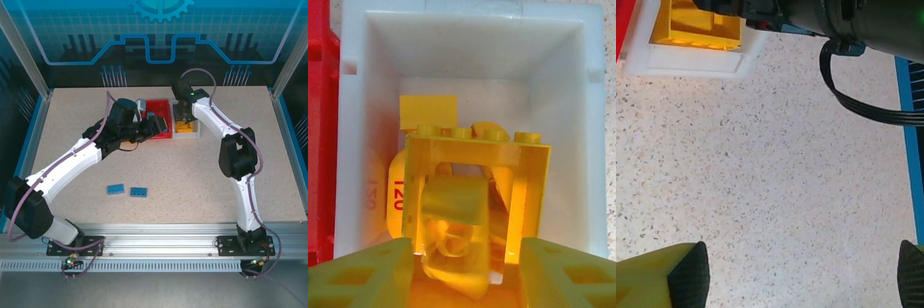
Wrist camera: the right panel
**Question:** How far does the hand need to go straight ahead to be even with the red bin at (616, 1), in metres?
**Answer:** 0.192 metres in the pointing direction.

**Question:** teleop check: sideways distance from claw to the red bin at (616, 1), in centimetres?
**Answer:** 12.8 centimetres to the left, roughly.

